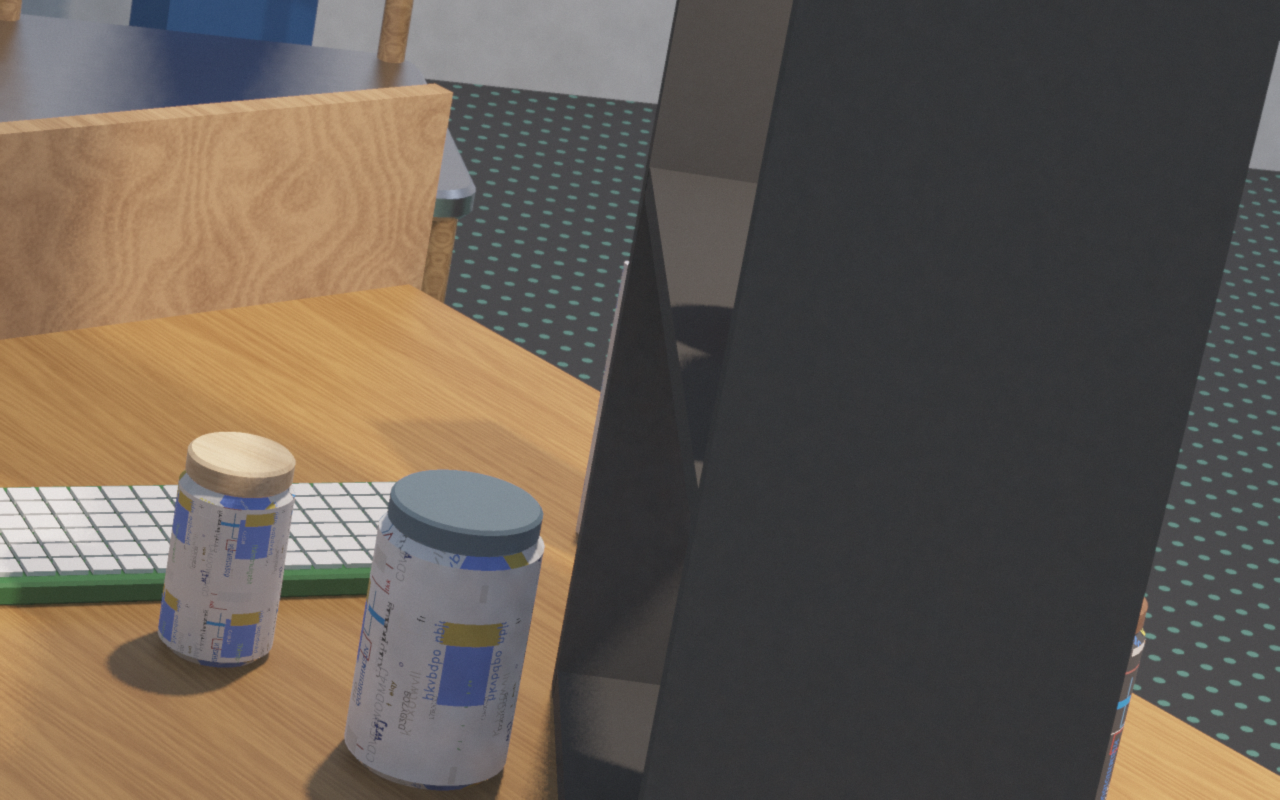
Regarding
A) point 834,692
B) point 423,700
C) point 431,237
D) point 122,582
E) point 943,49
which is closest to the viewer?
point 943,49

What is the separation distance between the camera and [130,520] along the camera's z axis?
2160mm

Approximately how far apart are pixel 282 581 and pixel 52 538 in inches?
5.20

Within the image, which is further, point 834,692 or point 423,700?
point 423,700

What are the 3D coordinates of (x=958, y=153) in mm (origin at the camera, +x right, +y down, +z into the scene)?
(127, -98, 1492)

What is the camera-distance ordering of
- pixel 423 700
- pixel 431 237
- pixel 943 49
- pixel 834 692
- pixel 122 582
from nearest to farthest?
pixel 943 49 → pixel 834 692 → pixel 423 700 → pixel 122 582 → pixel 431 237

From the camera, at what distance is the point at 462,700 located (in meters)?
1.928

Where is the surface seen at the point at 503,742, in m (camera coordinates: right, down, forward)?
(-0.072, 0.180, 1.962)

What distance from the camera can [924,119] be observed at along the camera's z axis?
4.877 ft

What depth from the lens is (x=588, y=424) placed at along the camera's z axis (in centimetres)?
247.2

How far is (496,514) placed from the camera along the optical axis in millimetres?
1920

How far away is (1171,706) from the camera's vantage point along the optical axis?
12.206 feet

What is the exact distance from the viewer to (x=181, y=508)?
201.7cm

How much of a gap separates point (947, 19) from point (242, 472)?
0.650m

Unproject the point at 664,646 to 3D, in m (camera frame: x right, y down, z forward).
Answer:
(0.014, 0.136, 2.069)

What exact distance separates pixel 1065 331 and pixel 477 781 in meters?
0.552

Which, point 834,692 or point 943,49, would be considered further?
point 834,692

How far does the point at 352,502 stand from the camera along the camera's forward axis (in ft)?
7.350

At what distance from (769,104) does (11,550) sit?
505 mm

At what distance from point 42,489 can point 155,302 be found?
0.351 m

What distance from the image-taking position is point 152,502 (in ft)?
7.183

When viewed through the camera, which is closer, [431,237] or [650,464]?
[650,464]

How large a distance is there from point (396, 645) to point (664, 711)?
0.370 meters
